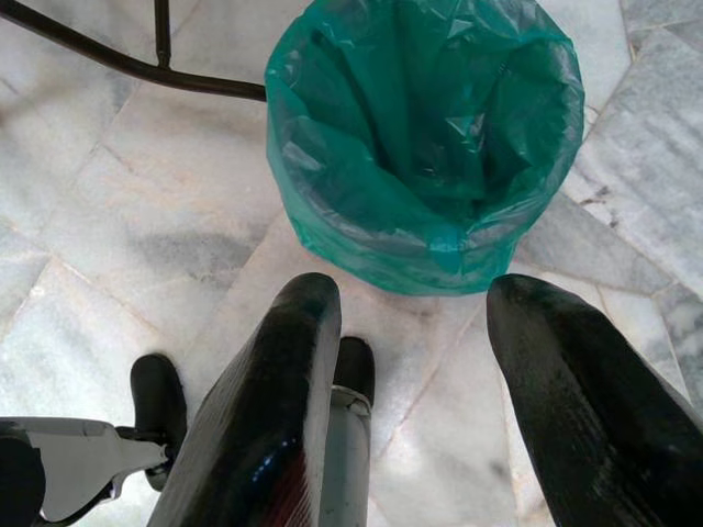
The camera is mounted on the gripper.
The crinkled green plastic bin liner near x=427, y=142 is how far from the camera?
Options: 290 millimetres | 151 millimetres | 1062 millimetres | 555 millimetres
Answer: 555 millimetres
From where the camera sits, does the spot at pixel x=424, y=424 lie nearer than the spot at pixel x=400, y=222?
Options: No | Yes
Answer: No
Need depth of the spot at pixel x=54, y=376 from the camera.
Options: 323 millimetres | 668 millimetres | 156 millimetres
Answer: 668 millimetres
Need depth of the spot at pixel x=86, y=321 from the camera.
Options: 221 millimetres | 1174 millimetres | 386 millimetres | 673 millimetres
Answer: 673 millimetres
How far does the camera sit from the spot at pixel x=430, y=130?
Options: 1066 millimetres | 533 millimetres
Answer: 533 millimetres
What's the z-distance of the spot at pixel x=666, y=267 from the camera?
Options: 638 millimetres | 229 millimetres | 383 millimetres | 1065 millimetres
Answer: 638 millimetres
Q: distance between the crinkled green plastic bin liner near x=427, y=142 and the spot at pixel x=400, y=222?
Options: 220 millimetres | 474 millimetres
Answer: 220 millimetres
